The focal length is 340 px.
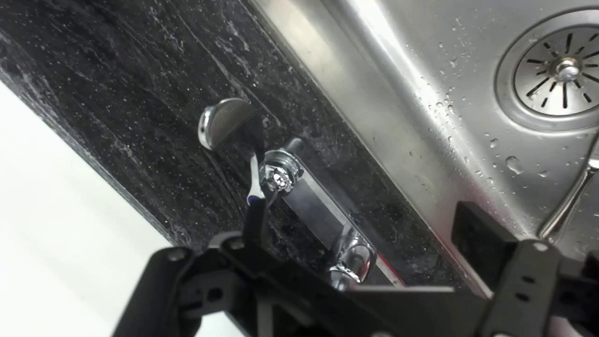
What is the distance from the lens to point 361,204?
30.5 centimetres

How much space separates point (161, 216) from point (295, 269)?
0.693 ft

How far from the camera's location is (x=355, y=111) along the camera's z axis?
0.288m

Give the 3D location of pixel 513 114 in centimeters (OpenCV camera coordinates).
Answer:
(21.4, -5.5, 34.4)

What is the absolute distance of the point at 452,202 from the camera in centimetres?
35.5

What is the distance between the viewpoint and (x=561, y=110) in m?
0.326

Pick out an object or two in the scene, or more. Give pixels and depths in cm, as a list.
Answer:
- butter knife (569, 208): 36.8 cm

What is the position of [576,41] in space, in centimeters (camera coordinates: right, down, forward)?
(23.6, -11.0, 29.3)

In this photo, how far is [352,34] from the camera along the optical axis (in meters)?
0.329

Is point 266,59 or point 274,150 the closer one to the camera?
point 266,59

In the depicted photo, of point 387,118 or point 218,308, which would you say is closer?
point 218,308

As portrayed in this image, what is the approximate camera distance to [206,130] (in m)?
0.170

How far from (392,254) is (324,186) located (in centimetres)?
9.8

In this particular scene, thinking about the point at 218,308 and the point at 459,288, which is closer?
the point at 218,308

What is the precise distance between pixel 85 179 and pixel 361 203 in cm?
22.4

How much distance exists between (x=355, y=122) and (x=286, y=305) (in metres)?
0.215

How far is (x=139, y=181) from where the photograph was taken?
0.896 ft

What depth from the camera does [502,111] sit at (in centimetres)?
34.6
